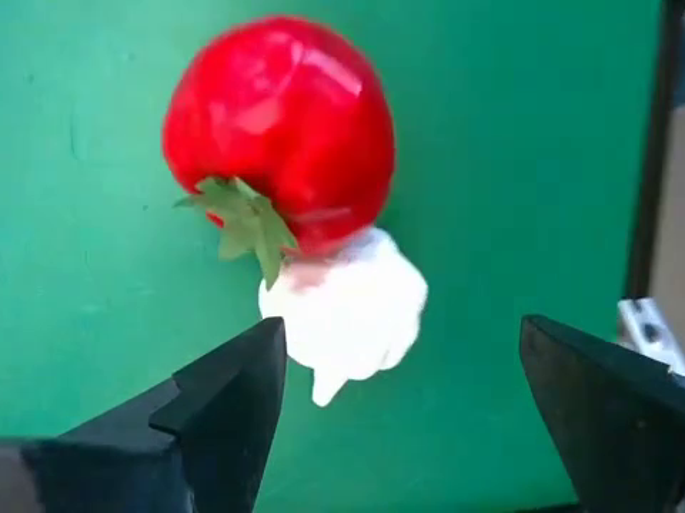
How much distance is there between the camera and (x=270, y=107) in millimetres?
110

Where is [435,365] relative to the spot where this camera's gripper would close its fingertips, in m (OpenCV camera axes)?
(0.029, 0.029, 0.099)

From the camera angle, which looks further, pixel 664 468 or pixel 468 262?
pixel 468 262

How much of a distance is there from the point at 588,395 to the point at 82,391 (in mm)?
182

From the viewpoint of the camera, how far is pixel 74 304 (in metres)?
0.18

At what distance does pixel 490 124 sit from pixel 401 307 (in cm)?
9.1

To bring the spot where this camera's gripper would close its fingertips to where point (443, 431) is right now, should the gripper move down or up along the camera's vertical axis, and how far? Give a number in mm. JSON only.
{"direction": "down", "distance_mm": 63}

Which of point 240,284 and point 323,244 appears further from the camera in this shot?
point 240,284

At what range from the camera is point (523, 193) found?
0.20 m

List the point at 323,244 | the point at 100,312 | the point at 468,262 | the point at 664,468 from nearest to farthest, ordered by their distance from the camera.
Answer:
1. the point at 664,468
2. the point at 323,244
3. the point at 100,312
4. the point at 468,262

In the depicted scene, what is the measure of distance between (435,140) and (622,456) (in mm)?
141

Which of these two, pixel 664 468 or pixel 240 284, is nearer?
pixel 664 468

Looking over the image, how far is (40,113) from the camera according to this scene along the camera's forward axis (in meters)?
0.16

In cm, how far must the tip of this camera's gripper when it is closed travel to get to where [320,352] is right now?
4.1

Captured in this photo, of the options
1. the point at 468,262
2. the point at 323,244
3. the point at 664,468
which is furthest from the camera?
the point at 468,262

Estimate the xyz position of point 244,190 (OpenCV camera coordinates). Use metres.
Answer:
(-0.024, -0.016, 0.114)

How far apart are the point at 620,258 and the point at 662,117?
0.07m

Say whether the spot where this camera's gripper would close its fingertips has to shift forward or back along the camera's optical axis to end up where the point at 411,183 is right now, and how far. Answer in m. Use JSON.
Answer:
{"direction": "forward", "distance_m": 0.079}

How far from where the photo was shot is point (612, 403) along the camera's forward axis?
0.07 metres

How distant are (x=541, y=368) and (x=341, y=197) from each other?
0.06 m

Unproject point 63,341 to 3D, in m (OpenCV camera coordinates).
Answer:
(-0.106, 0.032, 0.179)

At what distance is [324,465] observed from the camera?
0.21 m

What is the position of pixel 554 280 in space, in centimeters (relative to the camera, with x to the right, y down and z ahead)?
(9.7, 1.1, 20.8)

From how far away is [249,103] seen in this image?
110 mm

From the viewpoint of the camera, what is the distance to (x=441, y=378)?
0.689 feet

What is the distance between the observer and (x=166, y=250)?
17.8cm

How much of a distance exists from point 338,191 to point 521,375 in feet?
0.49
